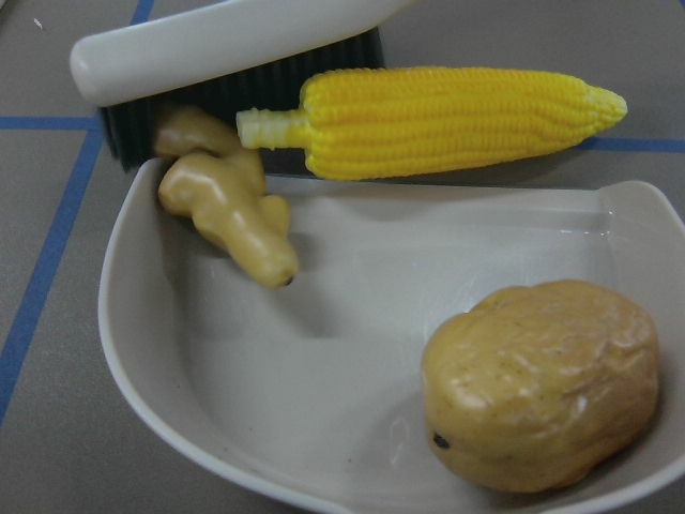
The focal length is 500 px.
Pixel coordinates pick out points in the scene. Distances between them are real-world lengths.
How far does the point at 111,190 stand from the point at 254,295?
0.10 metres

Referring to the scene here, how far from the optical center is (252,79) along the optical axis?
0.23 meters

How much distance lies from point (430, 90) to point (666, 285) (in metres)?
0.12

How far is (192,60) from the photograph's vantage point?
195 mm

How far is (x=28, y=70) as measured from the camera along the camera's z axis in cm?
29.8

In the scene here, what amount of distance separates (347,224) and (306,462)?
11.1cm

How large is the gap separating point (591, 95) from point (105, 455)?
269 millimetres

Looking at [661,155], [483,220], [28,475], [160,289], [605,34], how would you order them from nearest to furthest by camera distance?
[28,475] < [160,289] < [483,220] < [661,155] < [605,34]

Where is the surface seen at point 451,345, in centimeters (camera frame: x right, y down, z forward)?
(3.4, 2.7, 15.8)

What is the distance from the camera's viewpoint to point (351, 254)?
235 millimetres

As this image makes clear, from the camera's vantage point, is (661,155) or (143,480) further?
(661,155)

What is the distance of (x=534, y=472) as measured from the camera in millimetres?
151

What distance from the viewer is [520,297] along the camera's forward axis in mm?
168

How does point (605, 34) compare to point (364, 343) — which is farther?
point (605, 34)

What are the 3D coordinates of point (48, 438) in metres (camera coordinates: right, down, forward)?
(-0.110, 0.067, 0.186)

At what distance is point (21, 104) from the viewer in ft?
0.93

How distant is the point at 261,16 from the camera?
0.645 ft

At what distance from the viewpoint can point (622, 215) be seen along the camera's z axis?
23.7cm

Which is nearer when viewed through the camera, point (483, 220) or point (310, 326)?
point (310, 326)

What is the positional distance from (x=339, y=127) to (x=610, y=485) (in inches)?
6.41

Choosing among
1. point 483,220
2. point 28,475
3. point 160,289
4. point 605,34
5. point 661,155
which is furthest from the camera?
point 605,34

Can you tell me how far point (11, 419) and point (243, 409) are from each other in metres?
0.09

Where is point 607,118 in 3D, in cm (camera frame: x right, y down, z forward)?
(13.6, -7.3, 25.6)
